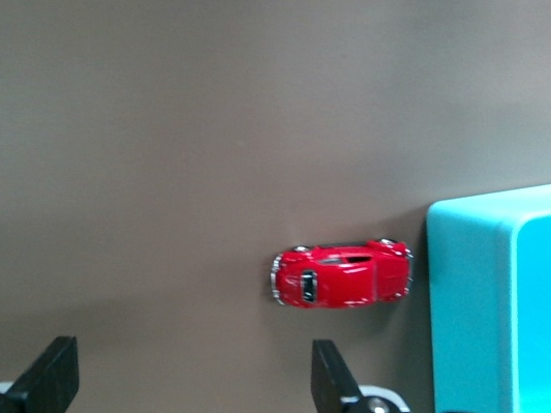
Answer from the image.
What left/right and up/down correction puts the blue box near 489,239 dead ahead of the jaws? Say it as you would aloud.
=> fourteen centimetres to the right and four centimetres up
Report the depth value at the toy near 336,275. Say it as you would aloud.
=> twenty-two centimetres
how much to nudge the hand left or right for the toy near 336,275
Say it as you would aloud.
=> seven centimetres to the right
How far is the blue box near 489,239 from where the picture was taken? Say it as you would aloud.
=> nineteen centimetres
